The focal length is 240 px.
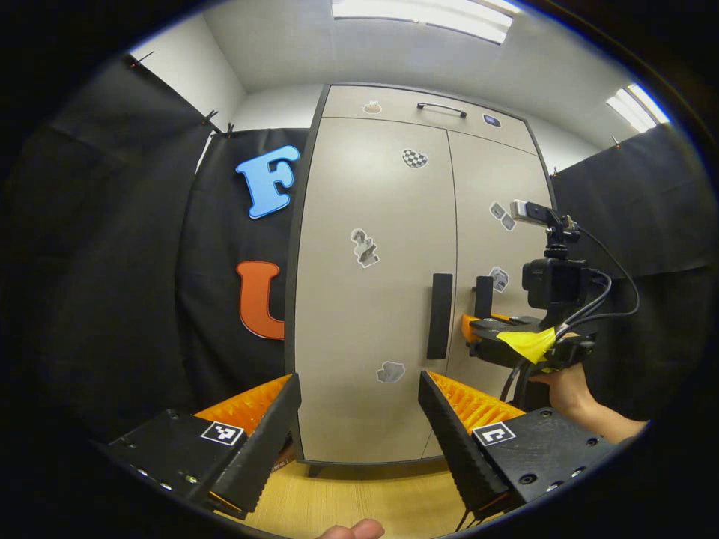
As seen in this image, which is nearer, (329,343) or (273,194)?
(329,343)

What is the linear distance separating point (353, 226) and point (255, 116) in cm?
151.5

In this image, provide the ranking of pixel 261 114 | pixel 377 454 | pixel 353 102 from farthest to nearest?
pixel 261 114 > pixel 353 102 > pixel 377 454

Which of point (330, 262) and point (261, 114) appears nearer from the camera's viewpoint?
point (330, 262)

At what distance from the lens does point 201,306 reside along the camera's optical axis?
2.366ft

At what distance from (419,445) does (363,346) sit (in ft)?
0.919

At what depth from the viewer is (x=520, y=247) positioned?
36.8 cm

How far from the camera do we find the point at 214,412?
7.8 cm

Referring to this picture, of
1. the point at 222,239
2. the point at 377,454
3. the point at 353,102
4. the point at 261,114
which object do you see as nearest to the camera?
the point at 377,454

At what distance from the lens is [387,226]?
0.360 meters

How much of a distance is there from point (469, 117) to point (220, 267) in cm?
91.3

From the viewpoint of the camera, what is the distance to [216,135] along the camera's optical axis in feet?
2.601

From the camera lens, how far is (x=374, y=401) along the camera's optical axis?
342 mm

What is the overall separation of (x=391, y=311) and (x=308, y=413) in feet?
0.820

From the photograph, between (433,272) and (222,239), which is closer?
(433,272)

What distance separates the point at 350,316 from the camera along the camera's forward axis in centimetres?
34.8

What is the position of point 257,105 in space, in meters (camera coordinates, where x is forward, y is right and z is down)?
(1.178, -0.725, -1.300)

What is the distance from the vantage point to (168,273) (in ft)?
2.028

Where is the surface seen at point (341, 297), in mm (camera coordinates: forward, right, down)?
(349, -26, 47)

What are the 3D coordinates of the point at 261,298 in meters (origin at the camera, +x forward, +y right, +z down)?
(0.786, -0.346, 0.114)

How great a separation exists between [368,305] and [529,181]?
0.442 meters

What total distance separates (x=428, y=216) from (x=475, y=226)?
8.7 cm

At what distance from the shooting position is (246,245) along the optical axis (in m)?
0.806
